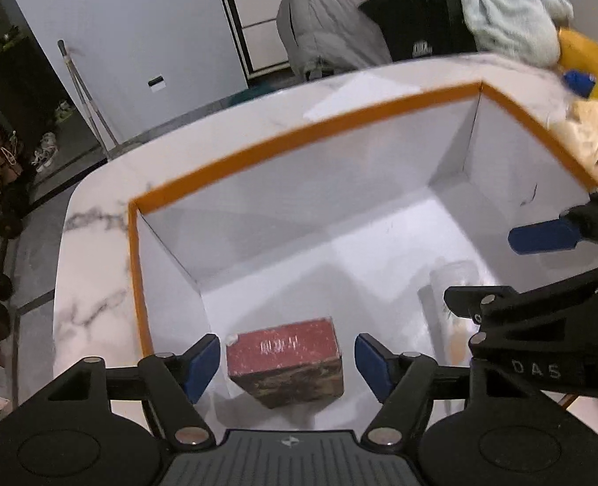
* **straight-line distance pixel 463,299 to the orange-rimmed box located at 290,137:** 14.4 centimetres
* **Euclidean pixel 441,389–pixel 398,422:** 3.3 centimetres
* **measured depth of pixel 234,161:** 20.6 centimetres
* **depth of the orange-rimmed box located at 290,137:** 20.9 centimetres
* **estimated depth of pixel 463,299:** 15.2 centimetres
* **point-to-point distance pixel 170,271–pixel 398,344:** 17.6 centimetres
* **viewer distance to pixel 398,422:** 6.3 centimetres
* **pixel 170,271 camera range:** 22.2 centimetres
